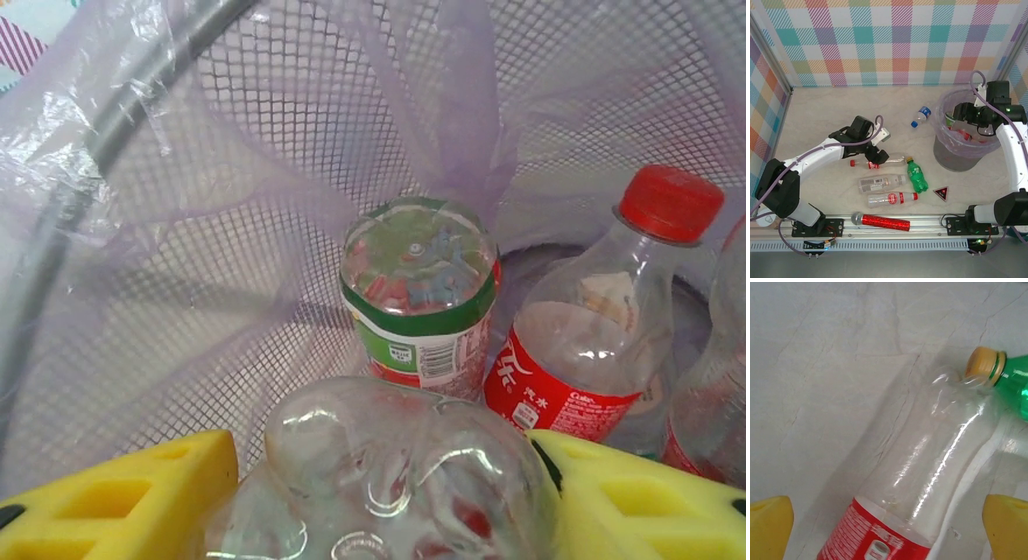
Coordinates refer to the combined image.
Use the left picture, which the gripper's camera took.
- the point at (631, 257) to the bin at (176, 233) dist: 15.8 cm.
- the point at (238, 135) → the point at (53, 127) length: 4.1 cm.
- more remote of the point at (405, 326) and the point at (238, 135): The point at (405, 326).
